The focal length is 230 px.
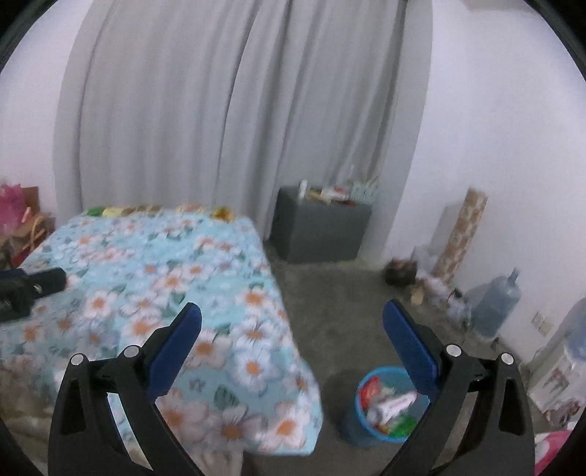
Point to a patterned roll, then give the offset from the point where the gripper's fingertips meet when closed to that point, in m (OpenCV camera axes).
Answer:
(462,234), offset (1.160, -0.088, 1.089)

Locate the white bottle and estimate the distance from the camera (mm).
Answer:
[394, 403], 423 mm

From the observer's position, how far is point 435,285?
127.8cm

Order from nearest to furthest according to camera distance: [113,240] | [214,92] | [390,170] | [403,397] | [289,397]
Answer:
1. [289,397]
2. [113,240]
3. [403,397]
4. [214,92]
5. [390,170]

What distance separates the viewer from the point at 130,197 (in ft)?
3.485

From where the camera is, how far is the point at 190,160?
109.8 cm

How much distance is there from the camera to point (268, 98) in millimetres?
1054

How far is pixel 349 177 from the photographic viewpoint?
142.4 centimetres

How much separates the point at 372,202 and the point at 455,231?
642 mm

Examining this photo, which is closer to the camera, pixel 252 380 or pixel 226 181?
pixel 252 380

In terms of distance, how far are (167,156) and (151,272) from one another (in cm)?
97.9

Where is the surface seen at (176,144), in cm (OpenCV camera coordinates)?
(-61.4, -52.5, 102.4)

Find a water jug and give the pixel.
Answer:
[494, 304]

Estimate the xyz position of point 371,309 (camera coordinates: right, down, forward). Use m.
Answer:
(0.438, 0.366, 1.137)

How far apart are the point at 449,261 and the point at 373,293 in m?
0.655

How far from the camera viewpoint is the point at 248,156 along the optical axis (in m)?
1.151

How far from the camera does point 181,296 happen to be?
30.5 centimetres

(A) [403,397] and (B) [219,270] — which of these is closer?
(B) [219,270]

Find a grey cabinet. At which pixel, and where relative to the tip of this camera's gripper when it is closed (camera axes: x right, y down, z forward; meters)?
[321,231], offset (0.178, -0.104, 1.221)

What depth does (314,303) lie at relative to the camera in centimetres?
111.3

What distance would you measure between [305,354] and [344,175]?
115.5cm
